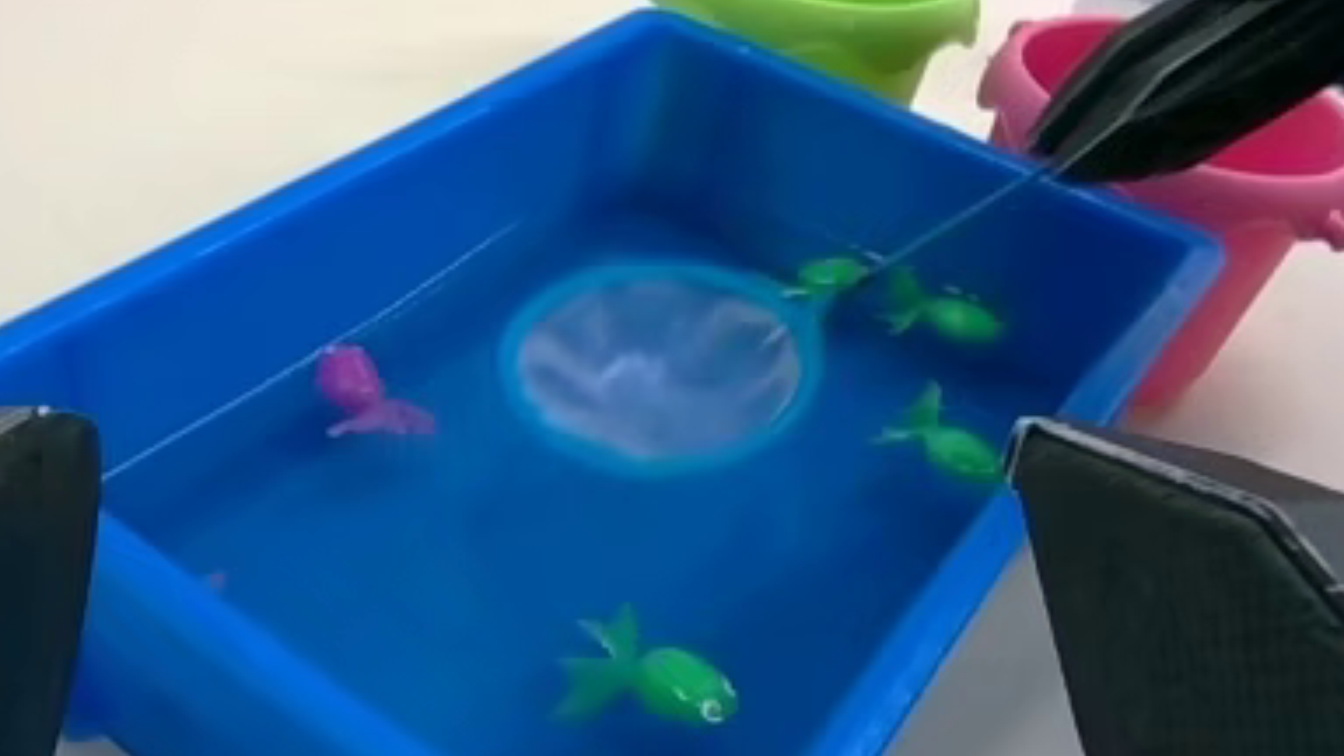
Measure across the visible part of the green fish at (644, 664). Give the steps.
Actual size ≈ 3.2 cm
Endpoints: (566, 662), (713, 666)
Size in pixels = √((713 - 566)² + (666 - 662)²) = 147 px
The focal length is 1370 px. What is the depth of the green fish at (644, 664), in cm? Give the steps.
Depth = focal length · actual size / size in pixels = 1370 · 3.2 / 147 = 29.8 cm
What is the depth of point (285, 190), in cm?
31.5
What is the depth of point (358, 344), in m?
0.37
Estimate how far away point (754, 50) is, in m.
0.39
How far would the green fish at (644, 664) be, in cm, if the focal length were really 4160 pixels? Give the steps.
Depth = focal length · actual size / size in pixels = 4160 · 3.2 / 147 = 90.6 cm
